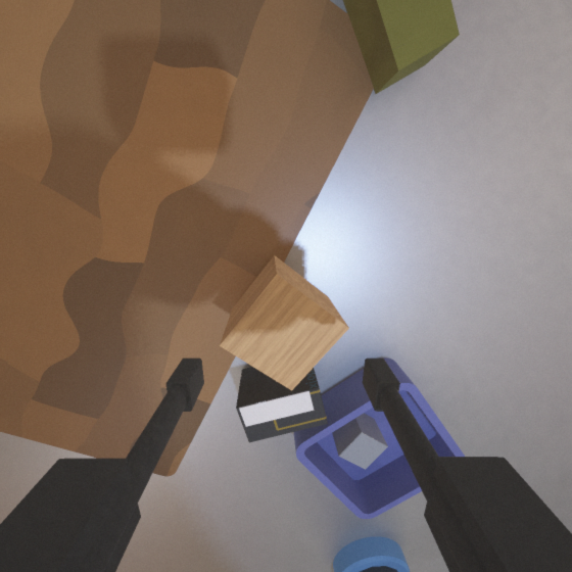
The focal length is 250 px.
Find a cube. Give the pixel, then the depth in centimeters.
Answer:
(283, 325), 15.0 centimeters

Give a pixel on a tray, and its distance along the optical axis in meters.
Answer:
[389,468], 0.262 meters

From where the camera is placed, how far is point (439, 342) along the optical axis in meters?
0.23

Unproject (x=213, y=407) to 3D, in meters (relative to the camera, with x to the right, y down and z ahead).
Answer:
(-0.066, 0.112, 0.233)

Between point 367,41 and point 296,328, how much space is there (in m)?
0.17

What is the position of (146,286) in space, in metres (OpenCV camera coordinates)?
(-0.107, 0.000, 0.194)

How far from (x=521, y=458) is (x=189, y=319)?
0.39 m

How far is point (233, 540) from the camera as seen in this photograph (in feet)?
0.95

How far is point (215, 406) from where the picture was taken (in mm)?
232

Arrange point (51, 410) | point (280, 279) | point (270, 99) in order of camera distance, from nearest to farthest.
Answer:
point (280, 279) < point (270, 99) < point (51, 410)

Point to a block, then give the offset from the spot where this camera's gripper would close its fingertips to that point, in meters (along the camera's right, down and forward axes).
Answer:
(360,441), offset (0.063, 0.095, 0.106)

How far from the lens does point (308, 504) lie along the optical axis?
0.28 metres

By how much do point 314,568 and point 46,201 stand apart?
0.48 metres

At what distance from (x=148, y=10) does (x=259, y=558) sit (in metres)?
0.51

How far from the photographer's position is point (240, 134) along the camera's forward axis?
167 millimetres

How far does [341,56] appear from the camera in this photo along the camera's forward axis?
6.23 inches

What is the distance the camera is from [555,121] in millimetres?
179

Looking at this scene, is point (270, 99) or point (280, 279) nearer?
point (280, 279)

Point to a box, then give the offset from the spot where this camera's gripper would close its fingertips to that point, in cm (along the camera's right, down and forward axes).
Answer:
[278,404], offset (-0.4, 4.9, 7.3)

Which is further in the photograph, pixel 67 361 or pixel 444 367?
pixel 444 367

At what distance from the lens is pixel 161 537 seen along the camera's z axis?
28.1 centimetres
